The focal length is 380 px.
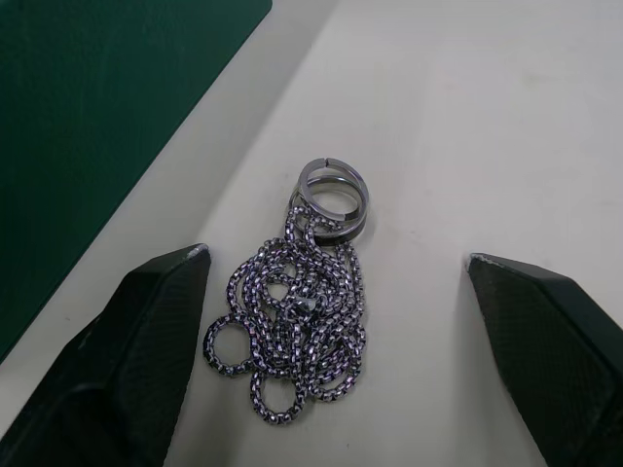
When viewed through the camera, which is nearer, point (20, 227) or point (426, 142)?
point (20, 227)

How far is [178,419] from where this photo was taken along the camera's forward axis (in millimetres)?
82

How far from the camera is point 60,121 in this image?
0.251 ft

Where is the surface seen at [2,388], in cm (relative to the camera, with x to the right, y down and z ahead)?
(-6.8, 3.5, 8.3)

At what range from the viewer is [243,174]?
0.387ft

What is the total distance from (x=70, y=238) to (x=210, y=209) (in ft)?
0.12

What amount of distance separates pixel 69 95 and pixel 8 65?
0.01 meters

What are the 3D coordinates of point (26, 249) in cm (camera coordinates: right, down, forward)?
(-6.0, 0.4, 7.9)

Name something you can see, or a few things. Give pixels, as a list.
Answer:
- steel chain (296, 329)

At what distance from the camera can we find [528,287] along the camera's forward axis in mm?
75

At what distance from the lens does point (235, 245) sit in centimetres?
10.6

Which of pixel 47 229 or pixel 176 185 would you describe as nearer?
pixel 47 229

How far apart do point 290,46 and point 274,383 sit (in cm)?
12.8

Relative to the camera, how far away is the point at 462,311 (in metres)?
0.10

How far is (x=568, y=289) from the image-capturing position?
0.236 ft

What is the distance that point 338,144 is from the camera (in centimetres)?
12.6

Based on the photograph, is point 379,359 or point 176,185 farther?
point 176,185

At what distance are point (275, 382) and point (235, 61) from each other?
11.7 centimetres
